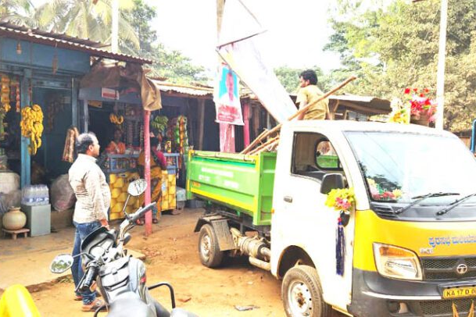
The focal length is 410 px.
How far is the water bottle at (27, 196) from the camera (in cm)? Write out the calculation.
Edge pixels: (29, 185), (27, 205)
Actual size ≈ 36.3 cm
Apparent size = sqrt((29 - 27)^2 + (205 - 185)^2) = 20 px
Distance from the camera = focal length * actual size / apparent size = 410 * 36.3 / 20 = 744.1 cm
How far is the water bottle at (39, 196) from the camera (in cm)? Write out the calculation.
Edge pixels: (39, 184), (39, 204)
Actual size ≈ 36.8 cm
Apparent size = 204 - 184 = 20 px
Distance from the camera = focal length * actual size / apparent size = 410 * 36.8 / 20 = 754.4 cm
